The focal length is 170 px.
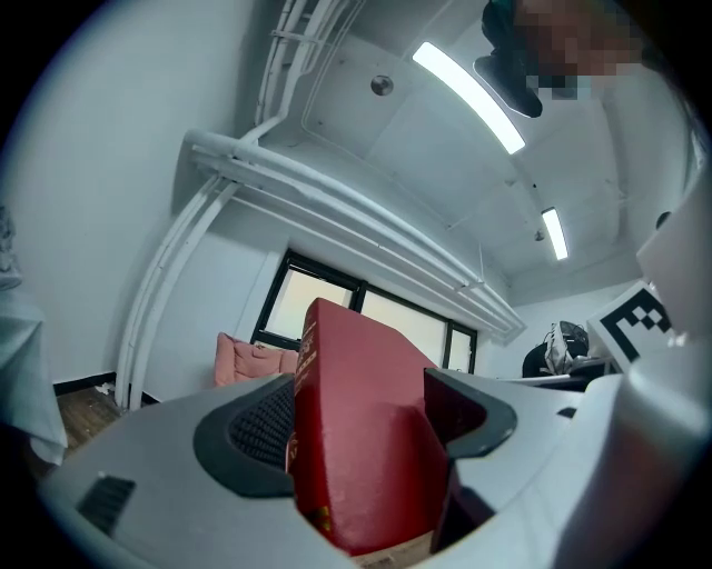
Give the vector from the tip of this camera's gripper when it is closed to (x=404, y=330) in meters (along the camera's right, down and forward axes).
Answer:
(0.580, 0.504, 1.963)

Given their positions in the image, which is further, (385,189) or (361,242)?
(385,189)

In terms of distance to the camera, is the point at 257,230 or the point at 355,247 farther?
the point at 355,247

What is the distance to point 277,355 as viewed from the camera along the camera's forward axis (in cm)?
110.8

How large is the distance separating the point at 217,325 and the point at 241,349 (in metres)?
0.33

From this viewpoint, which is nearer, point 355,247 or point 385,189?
point 355,247

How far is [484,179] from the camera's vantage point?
1.63 meters

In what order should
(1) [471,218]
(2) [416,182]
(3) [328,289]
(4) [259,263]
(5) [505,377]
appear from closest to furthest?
(4) [259,263] → (3) [328,289] → (2) [416,182] → (1) [471,218] → (5) [505,377]

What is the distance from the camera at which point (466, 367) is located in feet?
8.12

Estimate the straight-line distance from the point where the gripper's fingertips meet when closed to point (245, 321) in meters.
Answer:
1.31

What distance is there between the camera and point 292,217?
1.43 meters

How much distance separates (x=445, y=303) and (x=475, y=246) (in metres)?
1.47

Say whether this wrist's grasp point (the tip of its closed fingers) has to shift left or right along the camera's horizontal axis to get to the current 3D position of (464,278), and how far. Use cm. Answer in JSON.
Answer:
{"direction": "right", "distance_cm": 115.2}

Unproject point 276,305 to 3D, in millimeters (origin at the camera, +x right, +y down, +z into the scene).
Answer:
(-790, 172, 1520)

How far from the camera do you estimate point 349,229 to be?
147.3 centimetres

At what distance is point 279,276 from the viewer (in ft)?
5.05

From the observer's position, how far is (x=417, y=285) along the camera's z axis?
1.94 meters

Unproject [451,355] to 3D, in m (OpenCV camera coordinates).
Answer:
(1.459, 1.072, 2.347)

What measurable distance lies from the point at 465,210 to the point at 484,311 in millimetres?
1645

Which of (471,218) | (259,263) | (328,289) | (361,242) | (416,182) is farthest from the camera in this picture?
(471,218)

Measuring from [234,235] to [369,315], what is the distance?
1.57m

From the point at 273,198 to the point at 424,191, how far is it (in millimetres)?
1938

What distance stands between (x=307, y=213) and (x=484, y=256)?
311.0cm

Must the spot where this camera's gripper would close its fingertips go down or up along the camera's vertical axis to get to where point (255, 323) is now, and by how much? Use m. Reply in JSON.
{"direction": "down", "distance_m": 0.249}

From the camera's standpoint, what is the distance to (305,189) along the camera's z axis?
115.8 centimetres

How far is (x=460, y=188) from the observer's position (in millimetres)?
1864

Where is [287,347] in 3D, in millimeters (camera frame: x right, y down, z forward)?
(-651, 554, 1428)
